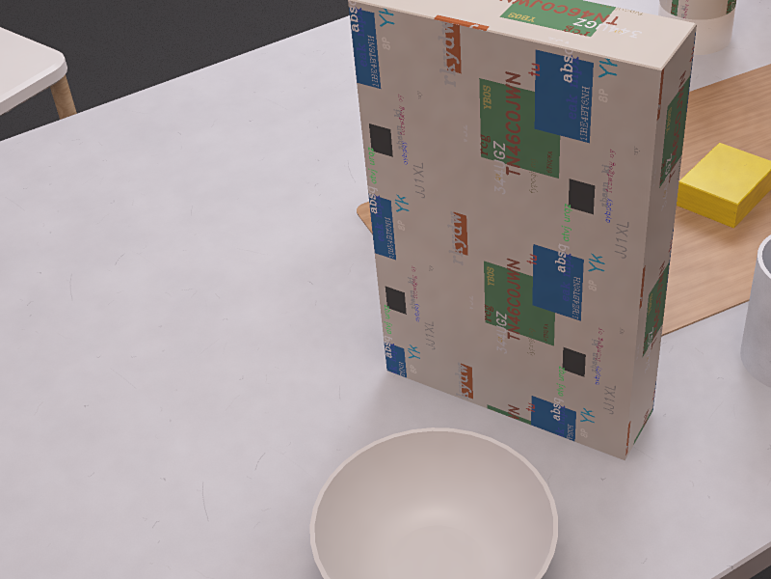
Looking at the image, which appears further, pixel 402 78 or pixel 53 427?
pixel 53 427

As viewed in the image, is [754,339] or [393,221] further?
[754,339]

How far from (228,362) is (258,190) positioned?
8.70 inches

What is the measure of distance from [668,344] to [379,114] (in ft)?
1.018

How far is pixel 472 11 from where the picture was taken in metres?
0.664

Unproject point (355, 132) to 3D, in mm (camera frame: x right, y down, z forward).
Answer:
(-29, -152, 1136)

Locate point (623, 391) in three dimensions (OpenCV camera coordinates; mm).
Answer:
(155, 67, 768)

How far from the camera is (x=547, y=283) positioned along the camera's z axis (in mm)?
743

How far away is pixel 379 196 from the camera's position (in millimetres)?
777

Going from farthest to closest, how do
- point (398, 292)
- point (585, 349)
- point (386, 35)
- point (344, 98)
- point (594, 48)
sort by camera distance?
point (344, 98) > point (398, 292) > point (585, 349) > point (386, 35) > point (594, 48)

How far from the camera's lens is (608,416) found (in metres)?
0.791

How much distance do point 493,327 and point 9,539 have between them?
0.360m

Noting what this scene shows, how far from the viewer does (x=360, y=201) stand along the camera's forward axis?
1054 millimetres

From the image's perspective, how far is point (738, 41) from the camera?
47.53 inches

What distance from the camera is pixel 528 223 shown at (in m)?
0.720

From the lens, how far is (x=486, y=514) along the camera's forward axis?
0.773m

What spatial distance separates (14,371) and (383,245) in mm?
327
